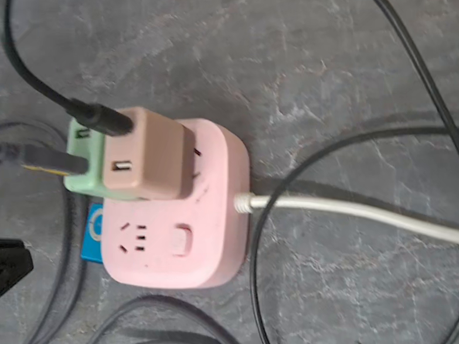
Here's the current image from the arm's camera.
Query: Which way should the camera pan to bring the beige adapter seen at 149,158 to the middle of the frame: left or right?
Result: Left
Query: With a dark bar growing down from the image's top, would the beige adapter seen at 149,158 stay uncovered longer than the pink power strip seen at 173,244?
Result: No
